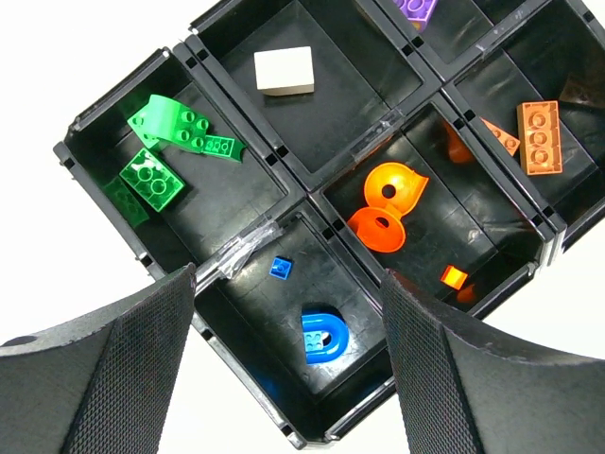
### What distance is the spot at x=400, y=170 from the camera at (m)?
roughly 0.318 m

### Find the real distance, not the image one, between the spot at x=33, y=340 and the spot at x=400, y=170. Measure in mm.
roughly 289 mm

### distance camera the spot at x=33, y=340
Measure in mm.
roughly 76 mm

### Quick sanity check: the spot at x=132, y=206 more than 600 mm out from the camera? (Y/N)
N

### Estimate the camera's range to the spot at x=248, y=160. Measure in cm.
roughly 33.5 cm

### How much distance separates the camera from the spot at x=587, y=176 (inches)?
roughly 13.2 in

